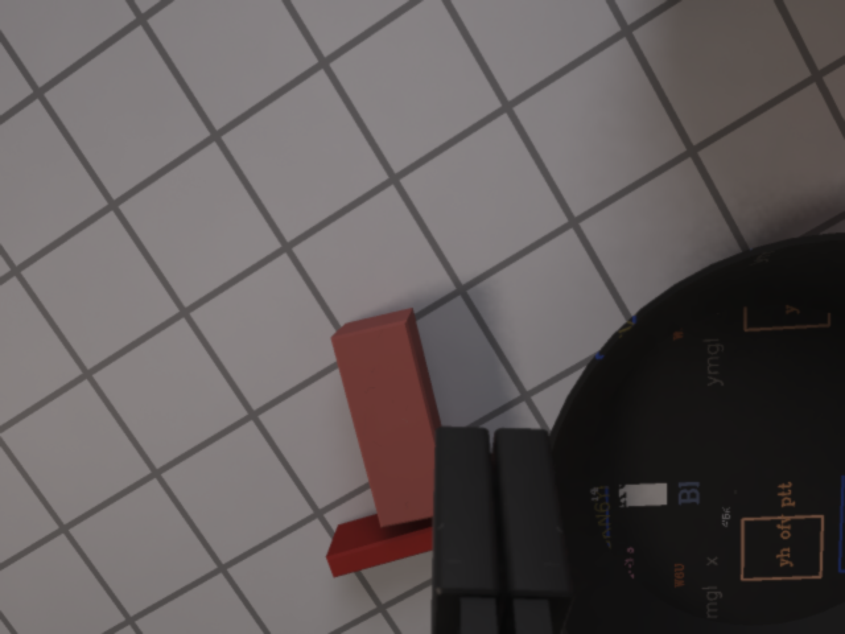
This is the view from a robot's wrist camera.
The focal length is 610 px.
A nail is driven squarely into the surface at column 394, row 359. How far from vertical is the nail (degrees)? Roughly 0°
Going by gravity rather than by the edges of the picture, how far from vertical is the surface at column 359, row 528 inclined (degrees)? Roughly 0°
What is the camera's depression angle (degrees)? Roughly 81°
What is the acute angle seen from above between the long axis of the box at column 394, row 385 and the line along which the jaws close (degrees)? Roughly 75°
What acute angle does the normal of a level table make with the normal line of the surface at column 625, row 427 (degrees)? Roughly 0°
